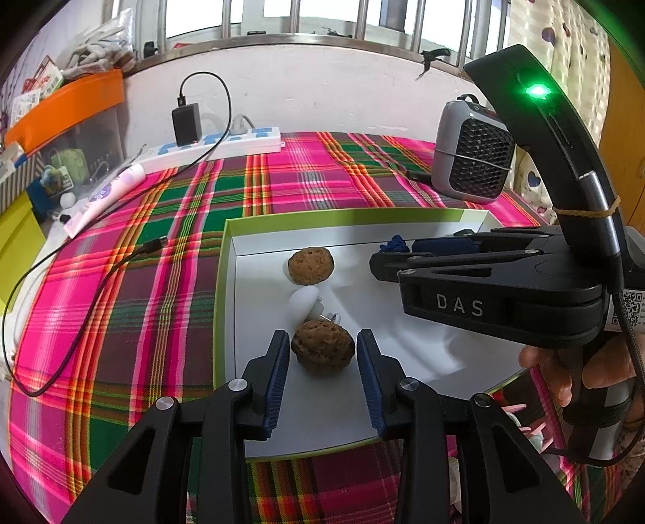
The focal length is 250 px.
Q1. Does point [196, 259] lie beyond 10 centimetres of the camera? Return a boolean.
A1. True

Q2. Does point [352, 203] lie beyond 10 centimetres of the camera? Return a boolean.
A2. True

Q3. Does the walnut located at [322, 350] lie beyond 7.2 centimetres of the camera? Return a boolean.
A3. True

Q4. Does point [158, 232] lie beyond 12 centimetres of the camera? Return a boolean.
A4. True

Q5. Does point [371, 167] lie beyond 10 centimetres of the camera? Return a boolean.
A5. True

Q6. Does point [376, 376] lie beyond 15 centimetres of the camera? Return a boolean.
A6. False

